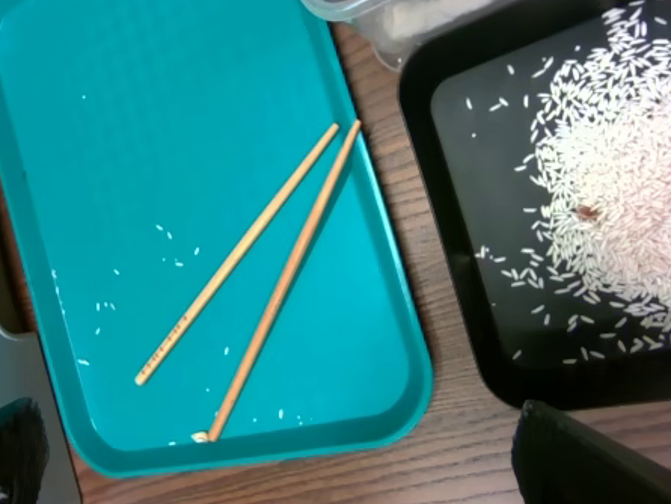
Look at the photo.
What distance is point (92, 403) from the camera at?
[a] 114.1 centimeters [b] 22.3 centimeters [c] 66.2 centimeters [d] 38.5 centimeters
[d] 38.5 centimeters
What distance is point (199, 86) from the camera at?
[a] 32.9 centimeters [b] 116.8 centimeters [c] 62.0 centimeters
[a] 32.9 centimeters
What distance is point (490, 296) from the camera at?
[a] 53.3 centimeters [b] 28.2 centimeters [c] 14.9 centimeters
[b] 28.2 centimeters
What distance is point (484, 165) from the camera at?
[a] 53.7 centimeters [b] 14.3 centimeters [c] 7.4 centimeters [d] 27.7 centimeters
[d] 27.7 centimeters
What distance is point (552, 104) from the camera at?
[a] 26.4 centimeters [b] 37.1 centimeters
[a] 26.4 centimeters
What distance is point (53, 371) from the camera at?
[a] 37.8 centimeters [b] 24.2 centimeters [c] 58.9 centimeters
[a] 37.8 centimeters
